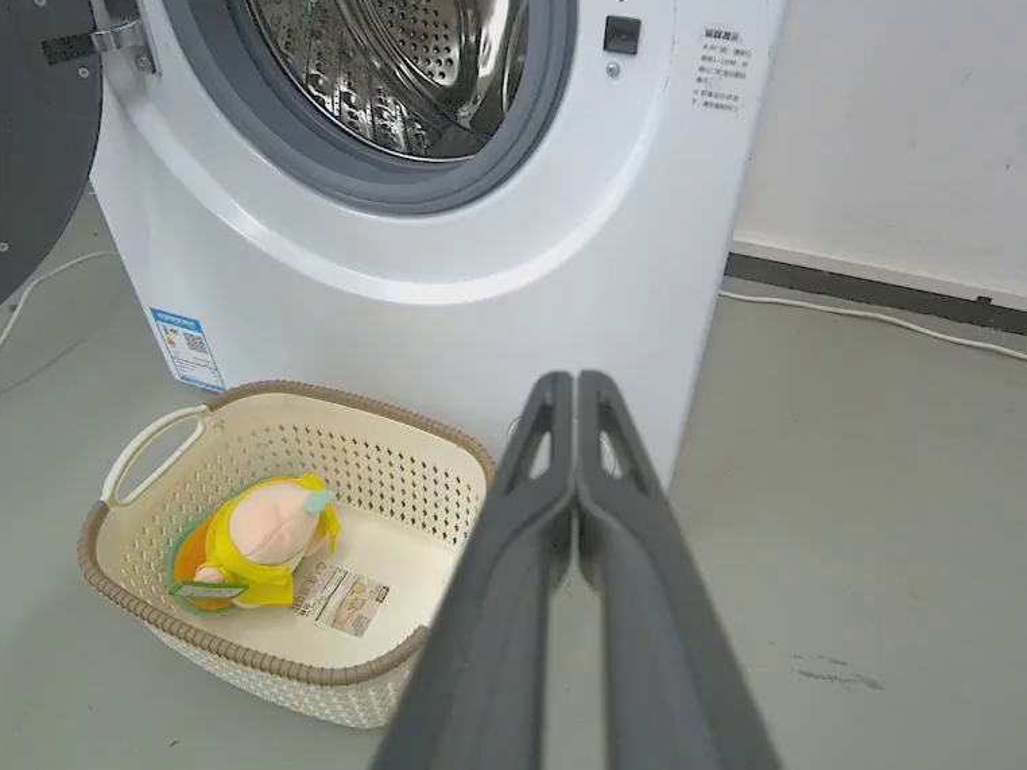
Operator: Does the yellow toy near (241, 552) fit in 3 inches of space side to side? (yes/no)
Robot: No
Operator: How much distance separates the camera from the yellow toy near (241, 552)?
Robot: Around 52.1 centimeters.
